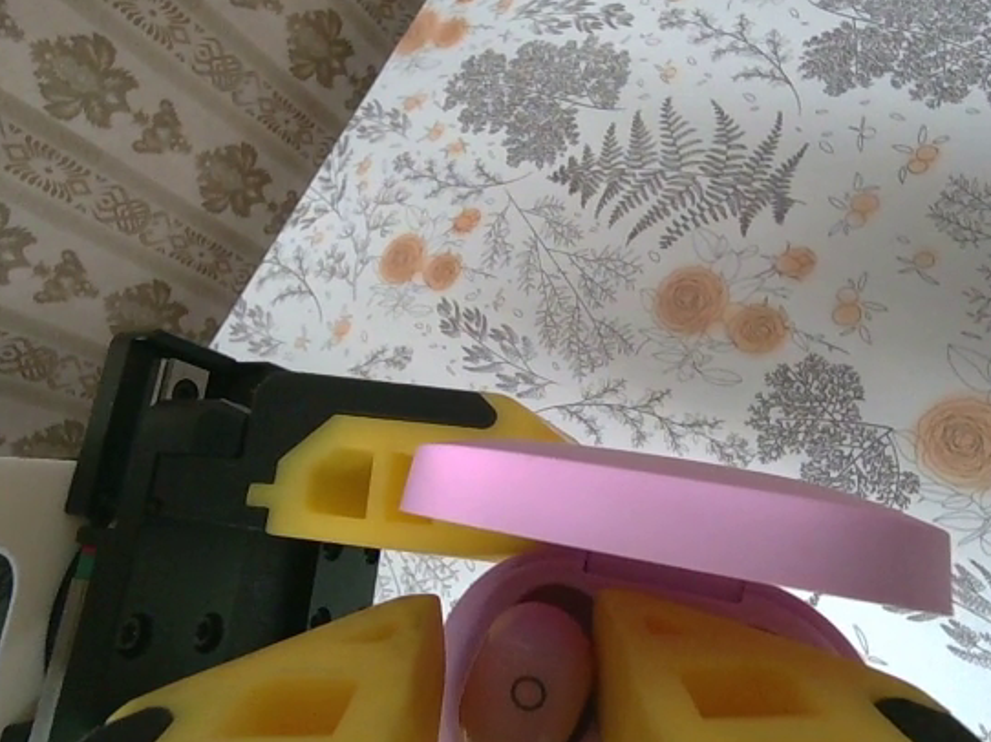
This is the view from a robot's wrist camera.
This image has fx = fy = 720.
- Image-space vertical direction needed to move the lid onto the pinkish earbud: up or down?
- down
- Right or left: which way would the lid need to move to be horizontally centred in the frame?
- left
